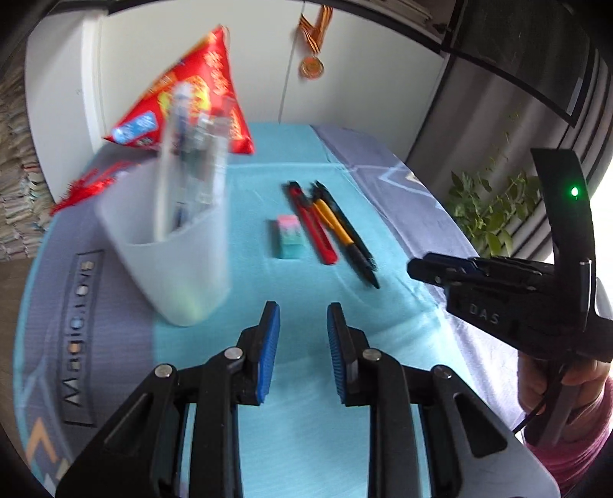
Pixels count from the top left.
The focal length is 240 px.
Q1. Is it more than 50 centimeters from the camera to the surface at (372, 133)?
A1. yes

